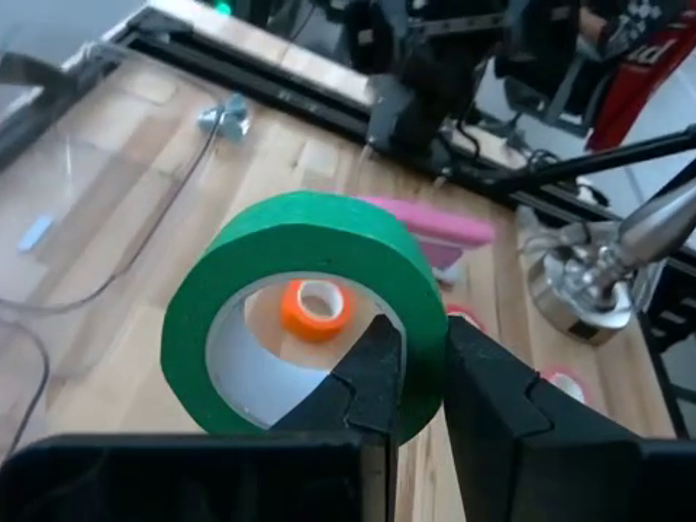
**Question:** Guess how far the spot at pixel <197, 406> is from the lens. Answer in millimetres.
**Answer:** 102 millimetres

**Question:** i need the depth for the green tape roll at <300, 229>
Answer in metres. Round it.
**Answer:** 0.09 metres

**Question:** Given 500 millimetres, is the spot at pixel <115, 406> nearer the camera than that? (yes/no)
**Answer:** yes

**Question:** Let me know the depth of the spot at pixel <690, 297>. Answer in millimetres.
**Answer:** 738 millimetres

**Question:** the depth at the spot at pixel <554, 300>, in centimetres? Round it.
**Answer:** 54 centimetres

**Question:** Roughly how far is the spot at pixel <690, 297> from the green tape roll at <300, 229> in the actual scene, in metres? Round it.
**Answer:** 0.87 metres

